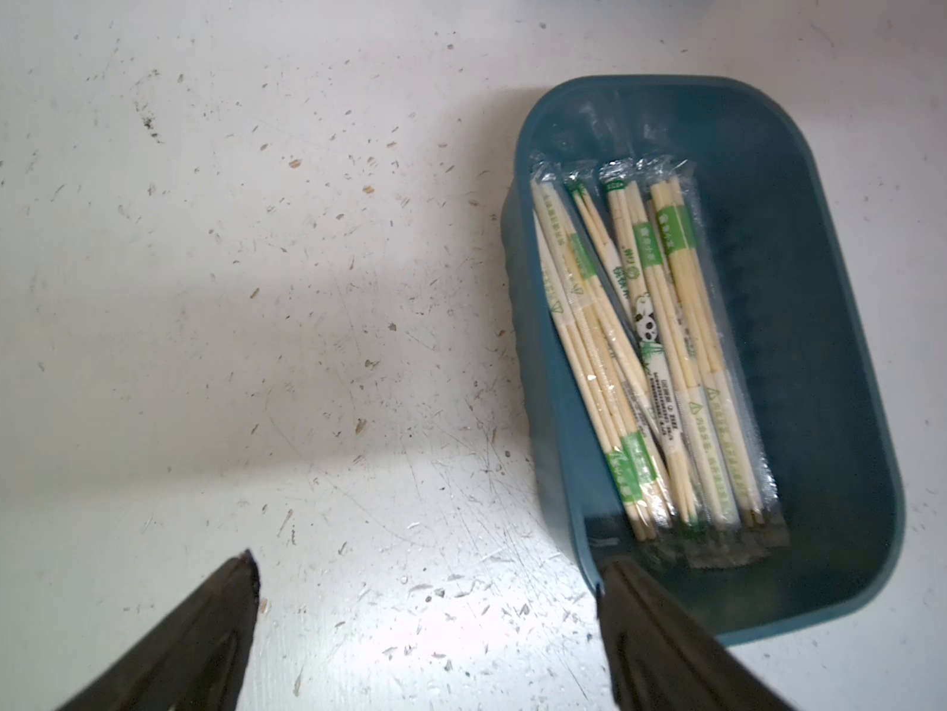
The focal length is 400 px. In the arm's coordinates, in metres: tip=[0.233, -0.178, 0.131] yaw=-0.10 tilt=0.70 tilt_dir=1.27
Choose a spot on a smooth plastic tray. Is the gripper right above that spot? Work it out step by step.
Smooth plastic tray: pixel (706, 119)
Where the gripper would land: (392, 503)
Offset right in the picture ≈ 0.170 m
Offset up in the picture ≈ 0.197 m
Picture right, in the arm's axes = (cos(yaw), sin(yaw)) = (cos(-0.10), sin(-0.10)) = (0.995, -0.100)
Picture up, in the arm's axes = (-sin(yaw), cos(yaw)) = (0.100, 0.995)
Move = offset right × picture right + offset up × picture up = 0.170 × (0.995, -0.100) + 0.197 × (0.100, 0.995) = (0.189, 0.179) m
Goal = tip + move = (0.233, -0.178) + (0.189, 0.179) = (0.422, 0.001) m
Length of the move = √(0.189² + 0.179²) = 0.260 m
Lined up (within 0.02 m)? 0.260 ≥ 0.02, so no
